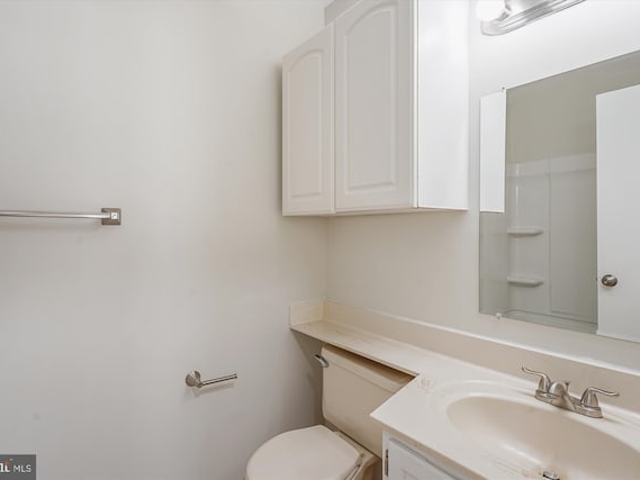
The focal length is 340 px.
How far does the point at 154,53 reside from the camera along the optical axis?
4.31 feet

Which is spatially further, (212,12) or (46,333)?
(212,12)

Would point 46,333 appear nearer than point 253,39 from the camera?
Yes

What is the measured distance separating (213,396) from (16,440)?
64 cm

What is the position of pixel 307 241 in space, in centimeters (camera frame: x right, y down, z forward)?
(-6, 1, 177)

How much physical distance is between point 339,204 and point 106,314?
3.12ft

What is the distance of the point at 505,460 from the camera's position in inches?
27.8

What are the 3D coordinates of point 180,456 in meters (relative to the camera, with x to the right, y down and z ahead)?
(-0.57, 0.89, 1.39)

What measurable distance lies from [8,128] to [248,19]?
104cm

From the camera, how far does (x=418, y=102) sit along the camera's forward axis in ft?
3.41

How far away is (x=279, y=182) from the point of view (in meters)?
1.66

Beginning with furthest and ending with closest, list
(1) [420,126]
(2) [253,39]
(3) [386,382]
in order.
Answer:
(2) [253,39], (3) [386,382], (1) [420,126]

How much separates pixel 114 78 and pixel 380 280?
4.34 feet

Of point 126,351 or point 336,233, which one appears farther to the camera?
point 336,233

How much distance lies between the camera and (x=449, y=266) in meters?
1.29

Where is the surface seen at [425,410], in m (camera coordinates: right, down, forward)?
(0.27, 0.44, 0.88)

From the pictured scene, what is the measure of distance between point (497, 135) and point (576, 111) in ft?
0.71

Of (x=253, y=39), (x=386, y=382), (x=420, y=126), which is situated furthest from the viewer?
(x=253, y=39)

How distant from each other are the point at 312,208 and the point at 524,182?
767 millimetres

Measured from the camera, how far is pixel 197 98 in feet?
4.64

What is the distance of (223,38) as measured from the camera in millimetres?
1480

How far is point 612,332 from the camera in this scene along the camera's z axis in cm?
92

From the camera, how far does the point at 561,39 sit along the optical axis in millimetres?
1001
